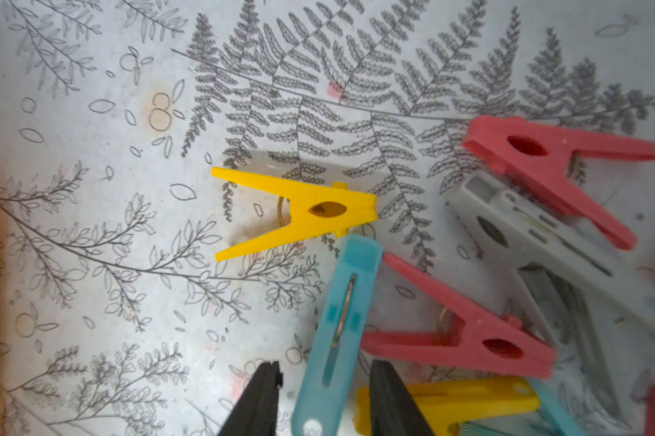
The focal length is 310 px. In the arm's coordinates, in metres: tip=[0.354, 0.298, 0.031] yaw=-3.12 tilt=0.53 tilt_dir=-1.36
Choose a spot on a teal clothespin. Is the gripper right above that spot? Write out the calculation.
Teal clothespin: at (340, 307)
Spot straight below the gripper: (325, 379)
Offset right in the image ≈ 0.004 m
Offset up in the image ≈ 0.020 m
Image right, in the arm's axes = (cos(yaw), sin(yaw)) = (cos(-3.12), sin(-3.12)) = (-1.000, -0.022)
Image up, in the arm's axes = (-sin(yaw), cos(yaw)) = (0.022, -1.000)
Move = offset right · image right + offset up · image up = 0.004 · (-1.000, -0.022) + 0.020 · (0.022, -1.000) = (-0.004, -0.020) m
New position = tip + move = (0.354, 0.298) + (-0.004, -0.020) = (0.350, 0.278) m
Length of the move = √((-0.004)² + (-0.020)²) = 0.02040 m
Lined up (within 0.02 m)? 0.02040 ≥ 0.02, so no
